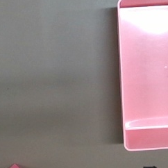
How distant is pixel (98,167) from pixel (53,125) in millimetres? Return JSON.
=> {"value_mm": 158}
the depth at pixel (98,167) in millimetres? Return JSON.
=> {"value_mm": 697}
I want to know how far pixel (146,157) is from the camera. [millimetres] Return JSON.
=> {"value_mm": 692}
